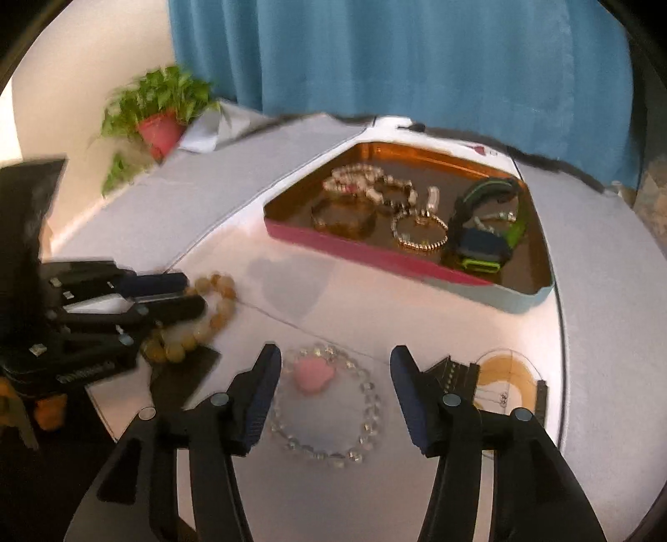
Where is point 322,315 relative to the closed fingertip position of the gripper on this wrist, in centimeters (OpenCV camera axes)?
(-0.8, -1.6, 2.4)

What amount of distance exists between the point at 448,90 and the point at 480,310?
1.467ft

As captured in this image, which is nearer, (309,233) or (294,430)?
(294,430)

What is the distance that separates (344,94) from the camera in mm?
469

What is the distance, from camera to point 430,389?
78 mm

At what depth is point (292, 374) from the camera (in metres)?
0.13

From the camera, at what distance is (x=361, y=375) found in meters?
0.12

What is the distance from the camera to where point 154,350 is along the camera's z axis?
0.13 m

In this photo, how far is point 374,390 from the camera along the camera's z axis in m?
0.12

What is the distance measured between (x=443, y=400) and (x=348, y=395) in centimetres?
5.7

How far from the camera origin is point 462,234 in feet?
0.55

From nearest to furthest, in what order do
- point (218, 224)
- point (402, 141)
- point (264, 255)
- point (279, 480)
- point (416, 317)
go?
1. point (279, 480)
2. point (416, 317)
3. point (264, 255)
4. point (218, 224)
5. point (402, 141)

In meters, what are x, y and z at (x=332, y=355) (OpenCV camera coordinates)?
(-0.001, 0.039, 0.134)

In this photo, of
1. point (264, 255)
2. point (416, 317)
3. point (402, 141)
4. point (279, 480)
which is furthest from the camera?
point (402, 141)

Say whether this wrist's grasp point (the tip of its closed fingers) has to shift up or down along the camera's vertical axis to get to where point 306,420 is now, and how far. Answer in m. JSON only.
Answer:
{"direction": "down", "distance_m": 0.030}

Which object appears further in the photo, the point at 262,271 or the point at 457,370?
the point at 262,271

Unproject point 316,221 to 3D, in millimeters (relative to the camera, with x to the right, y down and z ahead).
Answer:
(-15, -53, 223)

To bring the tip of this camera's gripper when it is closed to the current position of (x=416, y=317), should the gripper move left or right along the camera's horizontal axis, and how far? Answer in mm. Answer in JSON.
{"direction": "right", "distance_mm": 48}

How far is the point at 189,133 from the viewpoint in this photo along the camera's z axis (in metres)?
0.53

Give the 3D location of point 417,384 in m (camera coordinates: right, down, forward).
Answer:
(0.029, 0.036, 0.081)

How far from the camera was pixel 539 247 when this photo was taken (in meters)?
0.17

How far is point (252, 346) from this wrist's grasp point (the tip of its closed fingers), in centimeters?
5.1

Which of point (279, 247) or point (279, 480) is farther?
point (279, 247)

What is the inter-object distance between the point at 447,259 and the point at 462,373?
0.09m

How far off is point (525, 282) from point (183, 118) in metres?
0.76

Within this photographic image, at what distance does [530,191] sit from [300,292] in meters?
0.34

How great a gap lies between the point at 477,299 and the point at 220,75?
2.756 feet
